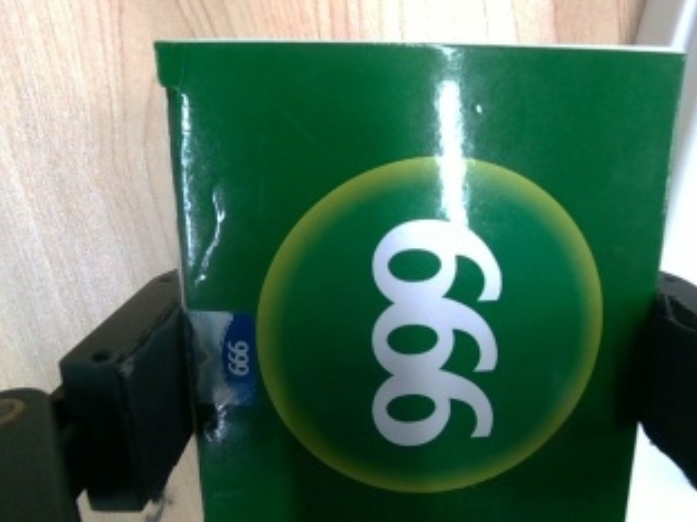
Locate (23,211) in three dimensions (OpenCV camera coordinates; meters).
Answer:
(-0.092, -0.014, 0.143)

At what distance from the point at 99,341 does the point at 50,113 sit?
98mm

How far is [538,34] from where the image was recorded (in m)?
0.137

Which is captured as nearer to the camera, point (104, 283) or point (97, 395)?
point (97, 395)

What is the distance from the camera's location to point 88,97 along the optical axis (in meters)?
0.137

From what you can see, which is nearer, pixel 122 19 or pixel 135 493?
pixel 135 493

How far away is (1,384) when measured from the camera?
154 mm

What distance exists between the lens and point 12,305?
0.487ft

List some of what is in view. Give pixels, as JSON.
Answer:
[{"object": "carton", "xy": [417, 272]}]

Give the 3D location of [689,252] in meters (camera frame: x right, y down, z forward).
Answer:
(0.111, -0.003, 0.152)

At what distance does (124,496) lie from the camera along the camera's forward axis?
0.069 m

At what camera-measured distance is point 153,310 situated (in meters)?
0.078

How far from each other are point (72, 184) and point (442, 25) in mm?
114

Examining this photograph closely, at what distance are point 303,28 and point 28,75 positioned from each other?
2.97 inches

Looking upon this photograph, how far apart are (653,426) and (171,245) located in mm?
127

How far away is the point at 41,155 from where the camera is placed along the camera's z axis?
0.458ft

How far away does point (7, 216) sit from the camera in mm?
143
